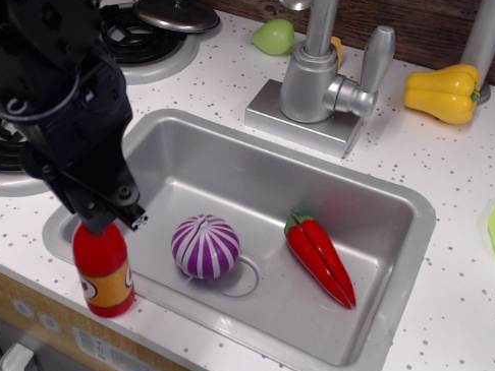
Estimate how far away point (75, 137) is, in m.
0.284
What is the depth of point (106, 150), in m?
0.295
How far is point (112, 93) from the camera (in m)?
0.285
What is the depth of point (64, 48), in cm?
23.8
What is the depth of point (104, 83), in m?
0.277
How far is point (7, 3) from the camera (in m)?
0.201
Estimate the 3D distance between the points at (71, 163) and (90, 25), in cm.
7.1
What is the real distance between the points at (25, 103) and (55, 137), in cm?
2.3
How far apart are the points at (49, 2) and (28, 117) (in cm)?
5.2
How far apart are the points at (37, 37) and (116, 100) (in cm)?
7.4
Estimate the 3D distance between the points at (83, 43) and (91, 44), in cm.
0.7
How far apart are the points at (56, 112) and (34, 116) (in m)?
0.009
